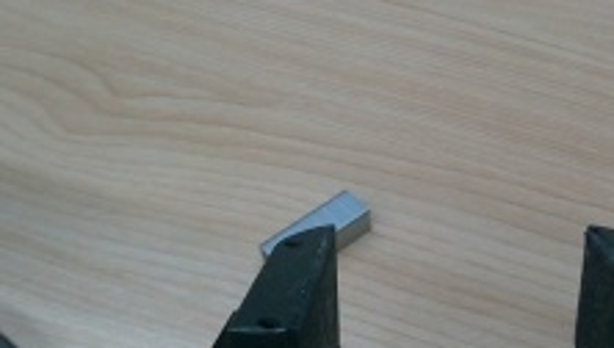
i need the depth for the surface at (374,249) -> roughly 7.6 inches
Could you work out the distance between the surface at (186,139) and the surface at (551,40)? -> roughly 6.3 inches
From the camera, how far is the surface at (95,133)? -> roughly 10.0 inches
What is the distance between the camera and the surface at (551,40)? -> roughly 10.2 inches
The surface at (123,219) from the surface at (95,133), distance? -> roughly 2.0 inches
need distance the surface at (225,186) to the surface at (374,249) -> roughly 2.4 inches
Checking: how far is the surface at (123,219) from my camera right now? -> roughly 8.6 inches
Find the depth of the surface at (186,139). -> roughly 9.6 inches
